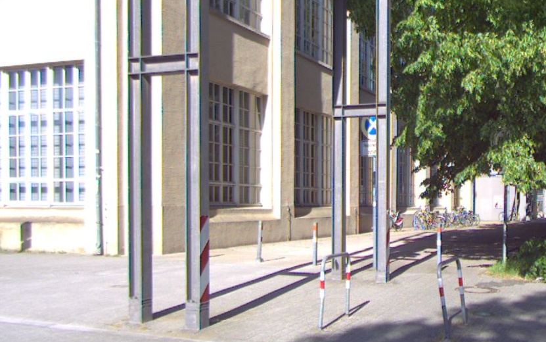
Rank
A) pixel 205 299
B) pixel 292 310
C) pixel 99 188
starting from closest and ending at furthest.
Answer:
pixel 292 310
pixel 205 299
pixel 99 188

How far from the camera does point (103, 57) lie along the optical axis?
16.5m

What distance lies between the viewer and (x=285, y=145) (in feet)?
73.5

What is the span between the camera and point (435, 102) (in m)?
13.7

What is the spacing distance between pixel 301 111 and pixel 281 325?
58.3ft

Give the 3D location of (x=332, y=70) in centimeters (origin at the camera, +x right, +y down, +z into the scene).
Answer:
(112, -177, 1200)

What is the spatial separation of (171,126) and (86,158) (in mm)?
2134

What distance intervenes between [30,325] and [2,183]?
12.0 metres

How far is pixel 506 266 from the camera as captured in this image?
11.8 meters

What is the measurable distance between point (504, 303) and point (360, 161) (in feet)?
74.7

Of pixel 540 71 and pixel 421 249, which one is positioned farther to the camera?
pixel 421 249

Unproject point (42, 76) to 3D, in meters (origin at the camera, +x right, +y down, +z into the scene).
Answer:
(-5.78, -2.28, 18.09)

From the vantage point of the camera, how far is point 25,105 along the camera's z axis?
18.5m

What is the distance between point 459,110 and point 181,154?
7.58m

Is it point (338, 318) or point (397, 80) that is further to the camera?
point (397, 80)

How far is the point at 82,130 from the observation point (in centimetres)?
1676

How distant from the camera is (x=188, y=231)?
8.05 metres

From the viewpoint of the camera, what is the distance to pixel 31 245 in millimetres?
17460

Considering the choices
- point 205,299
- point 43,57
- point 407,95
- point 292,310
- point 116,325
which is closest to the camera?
point 116,325

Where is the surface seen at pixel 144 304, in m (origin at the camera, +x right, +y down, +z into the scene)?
(-1.58, 1.62, 8.42)

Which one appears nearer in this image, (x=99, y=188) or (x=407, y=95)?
(x=407, y=95)

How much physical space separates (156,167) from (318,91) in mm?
10703

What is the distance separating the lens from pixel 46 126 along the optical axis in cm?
1816
